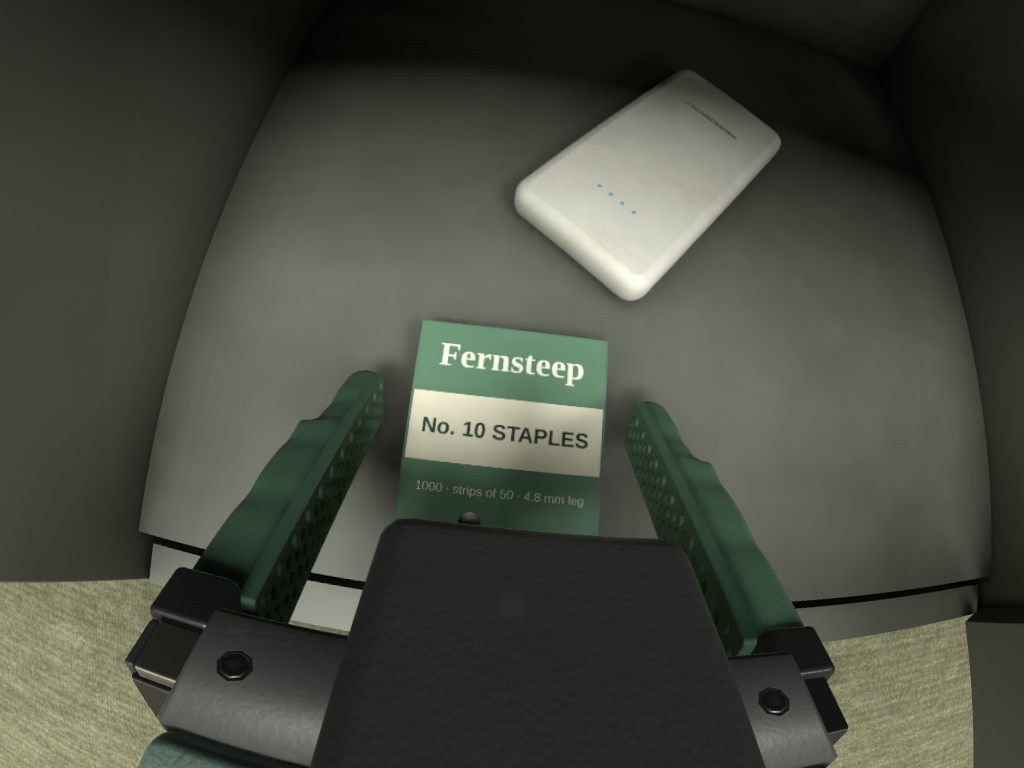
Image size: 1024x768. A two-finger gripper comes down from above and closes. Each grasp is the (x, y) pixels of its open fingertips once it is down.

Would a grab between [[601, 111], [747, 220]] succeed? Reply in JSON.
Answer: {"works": true}

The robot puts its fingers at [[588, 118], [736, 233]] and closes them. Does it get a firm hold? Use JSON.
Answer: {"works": true}

